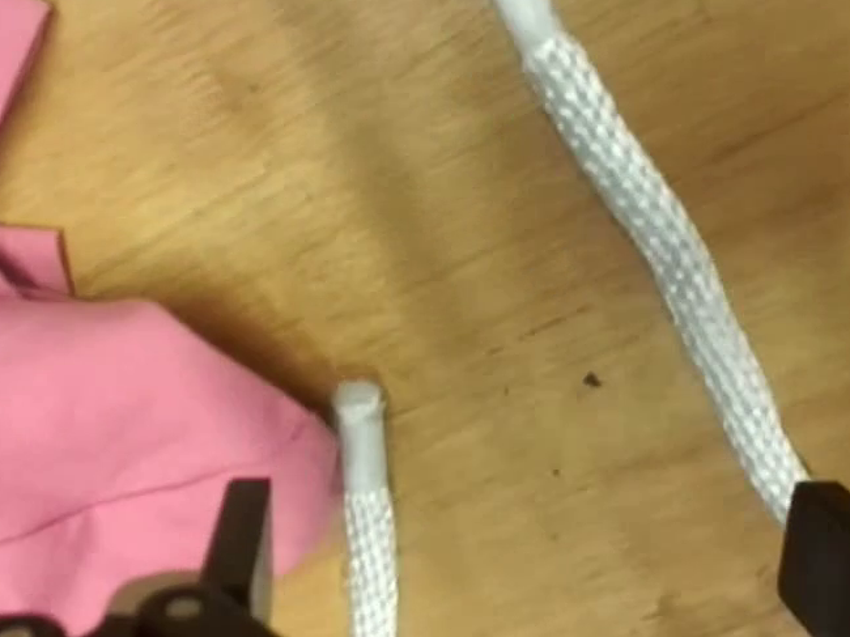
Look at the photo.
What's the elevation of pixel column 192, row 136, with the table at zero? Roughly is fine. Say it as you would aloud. zero centimetres
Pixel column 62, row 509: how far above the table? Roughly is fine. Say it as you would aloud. four centimetres
